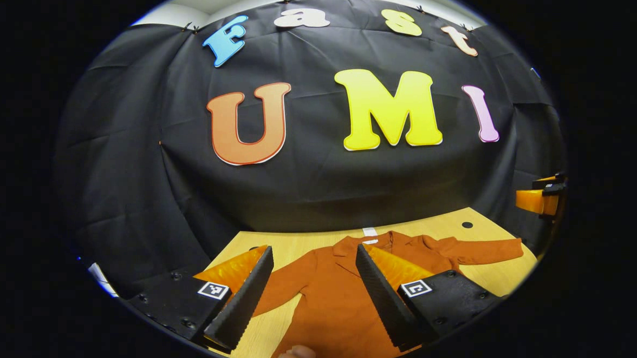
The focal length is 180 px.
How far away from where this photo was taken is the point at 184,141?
1.652 ft

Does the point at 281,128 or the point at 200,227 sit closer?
the point at 281,128

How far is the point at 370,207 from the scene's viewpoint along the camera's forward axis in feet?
1.806

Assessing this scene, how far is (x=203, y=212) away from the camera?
60.6 cm

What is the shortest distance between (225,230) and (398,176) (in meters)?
0.726

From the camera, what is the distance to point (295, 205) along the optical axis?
1.829 feet

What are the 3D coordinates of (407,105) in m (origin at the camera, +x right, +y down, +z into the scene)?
(0.290, -0.271, 0.463)

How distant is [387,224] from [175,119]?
97.2 centimetres

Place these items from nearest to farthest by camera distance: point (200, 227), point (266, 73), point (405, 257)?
point (405, 257) < point (266, 73) < point (200, 227)

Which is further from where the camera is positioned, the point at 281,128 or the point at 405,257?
the point at 281,128

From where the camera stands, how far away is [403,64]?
0.433 meters

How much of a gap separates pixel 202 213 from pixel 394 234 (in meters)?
0.751

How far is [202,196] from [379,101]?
2.490 feet

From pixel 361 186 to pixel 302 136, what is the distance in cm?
24.9

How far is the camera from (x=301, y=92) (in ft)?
1.621

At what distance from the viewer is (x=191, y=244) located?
22.09 inches

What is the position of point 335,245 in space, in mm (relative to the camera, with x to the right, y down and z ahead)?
(53, 242, 512)

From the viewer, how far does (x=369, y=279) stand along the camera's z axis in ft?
0.320

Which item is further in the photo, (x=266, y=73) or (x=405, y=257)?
(x=266, y=73)

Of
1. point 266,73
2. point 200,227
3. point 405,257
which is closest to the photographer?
point 405,257

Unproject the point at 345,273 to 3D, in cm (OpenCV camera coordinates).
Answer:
(7.3, 28.4, 38.9)

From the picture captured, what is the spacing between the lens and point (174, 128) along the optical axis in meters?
0.492

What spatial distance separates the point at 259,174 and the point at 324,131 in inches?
9.96
